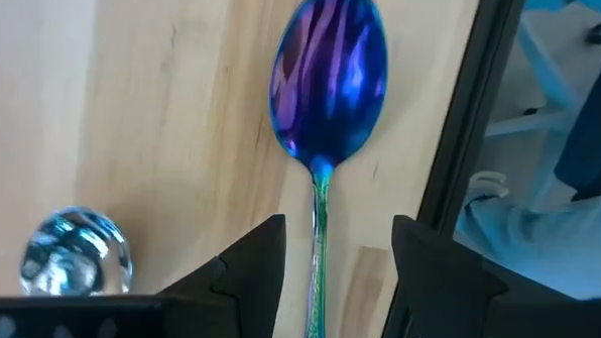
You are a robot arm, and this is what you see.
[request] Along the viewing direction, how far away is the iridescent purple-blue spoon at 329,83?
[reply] About 0.115 m.
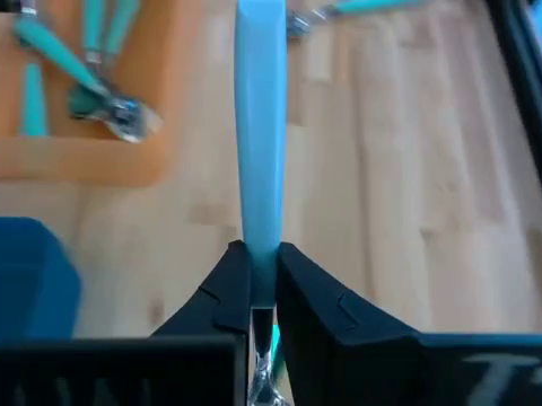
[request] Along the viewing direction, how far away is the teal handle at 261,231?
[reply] About 0.094 m.
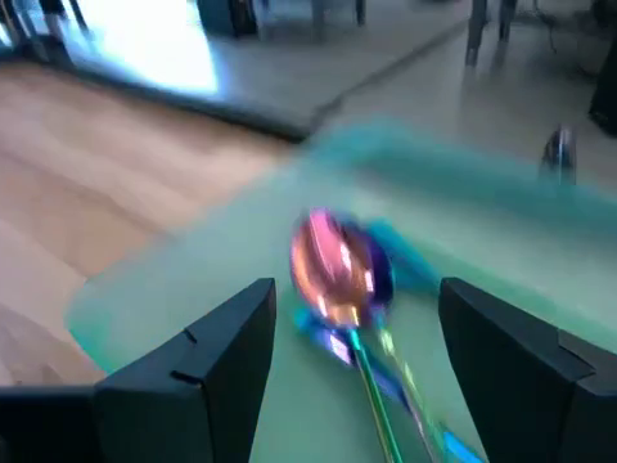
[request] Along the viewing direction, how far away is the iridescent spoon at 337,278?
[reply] About 0.206 m.
